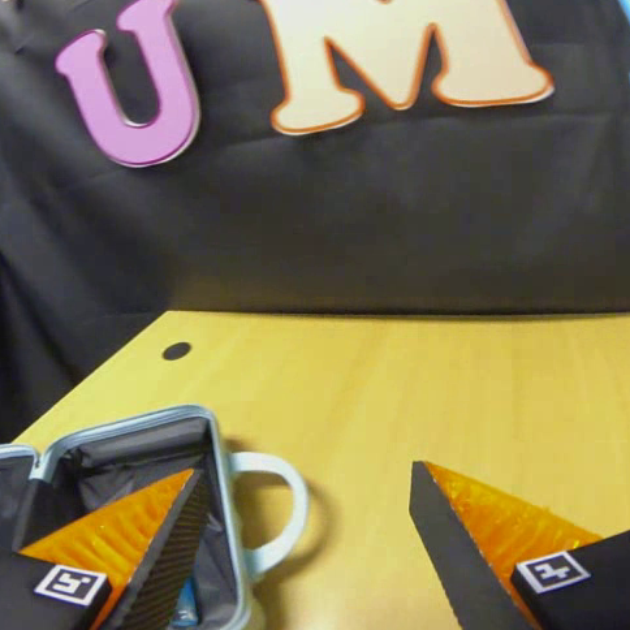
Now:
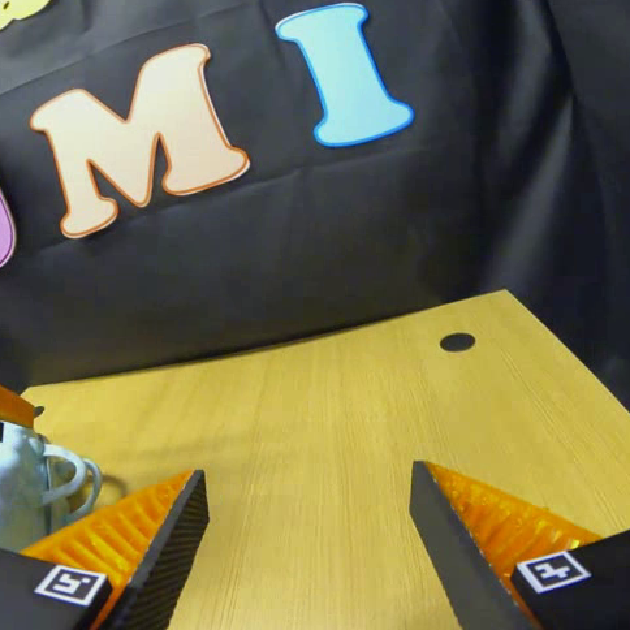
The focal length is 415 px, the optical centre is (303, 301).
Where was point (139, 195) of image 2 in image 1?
[399, 94]
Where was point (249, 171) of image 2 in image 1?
[551, 97]
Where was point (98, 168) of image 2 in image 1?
[340, 51]
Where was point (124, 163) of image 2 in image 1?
[380, 50]
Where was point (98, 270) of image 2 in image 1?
[311, 182]
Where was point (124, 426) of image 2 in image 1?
[324, 400]
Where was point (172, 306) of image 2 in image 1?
[411, 248]
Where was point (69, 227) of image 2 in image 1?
[285, 119]
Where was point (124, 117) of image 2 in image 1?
out of view
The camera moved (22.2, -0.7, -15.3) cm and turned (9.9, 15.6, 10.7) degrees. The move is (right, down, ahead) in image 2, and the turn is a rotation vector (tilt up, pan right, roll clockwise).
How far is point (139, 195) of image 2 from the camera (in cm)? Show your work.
Same point in image 1: (399, 94)
Lens distortion: too large to triangulate
Estimated depth ≈ 65.0 cm
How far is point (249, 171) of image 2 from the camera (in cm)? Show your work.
Same point in image 1: (551, 97)
Lens distortion: too large to triangulate
Estimated depth ≈ 64.8 cm
